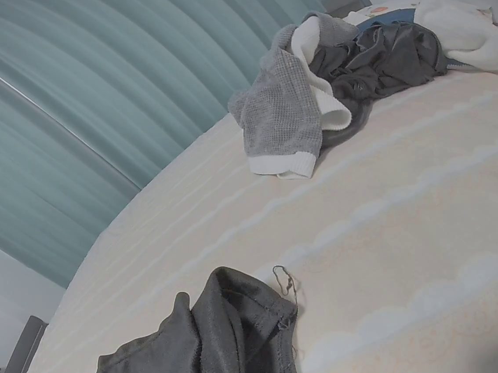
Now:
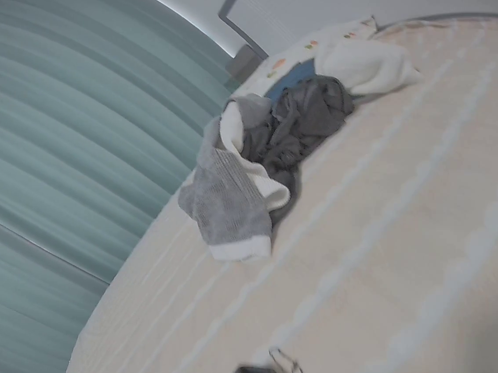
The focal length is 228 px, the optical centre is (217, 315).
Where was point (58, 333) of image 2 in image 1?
[81, 230]
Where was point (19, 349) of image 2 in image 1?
[41, 240]
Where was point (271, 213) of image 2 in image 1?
[324, 133]
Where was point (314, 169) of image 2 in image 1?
[386, 108]
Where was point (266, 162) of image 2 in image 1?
[335, 83]
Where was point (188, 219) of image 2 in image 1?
[236, 129]
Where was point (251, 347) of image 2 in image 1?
[258, 261]
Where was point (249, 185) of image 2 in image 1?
[308, 96]
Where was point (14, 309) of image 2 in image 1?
[42, 199]
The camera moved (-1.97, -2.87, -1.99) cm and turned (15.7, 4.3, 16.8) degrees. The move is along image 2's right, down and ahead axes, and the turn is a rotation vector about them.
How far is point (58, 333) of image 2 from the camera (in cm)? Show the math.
Match in image 1: (81, 230)
Lens distortion: too large to triangulate
Depth by eye ~ 176.9 cm
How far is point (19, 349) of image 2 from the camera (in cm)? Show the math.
Match in image 1: (41, 240)
Lens distortion: too large to triangulate
Depth by eye ~ 174.9 cm
